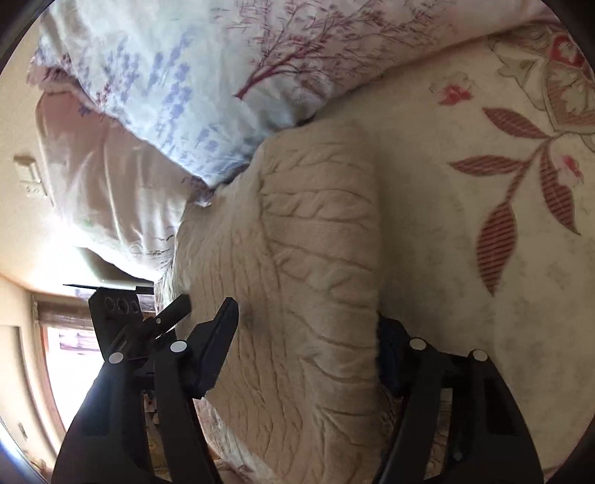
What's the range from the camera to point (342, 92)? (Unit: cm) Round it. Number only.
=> 12
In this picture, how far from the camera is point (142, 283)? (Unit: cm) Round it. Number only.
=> 97
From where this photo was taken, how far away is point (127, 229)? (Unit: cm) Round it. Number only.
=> 30
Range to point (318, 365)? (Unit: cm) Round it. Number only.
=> 8
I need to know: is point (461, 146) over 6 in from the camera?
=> no
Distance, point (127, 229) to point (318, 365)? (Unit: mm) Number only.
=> 360
